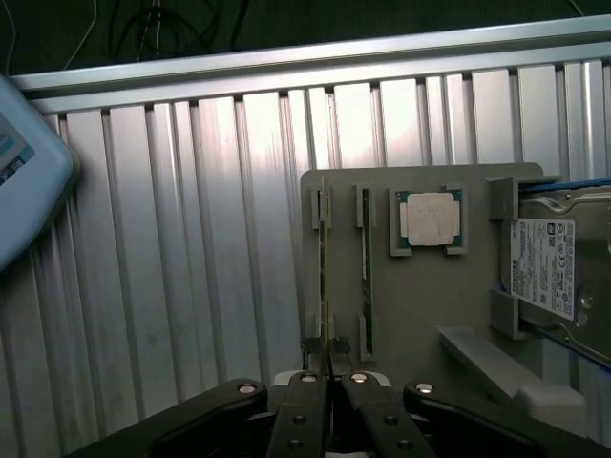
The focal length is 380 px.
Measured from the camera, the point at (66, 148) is 30.7 centimeters away.
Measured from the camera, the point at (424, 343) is 32.7 centimeters away.
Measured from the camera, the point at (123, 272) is 34.0 centimeters away.
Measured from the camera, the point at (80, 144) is 33.4 centimeters away.
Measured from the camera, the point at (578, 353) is 23.3 centimeters away.
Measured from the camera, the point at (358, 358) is 32.3 centimeters away.
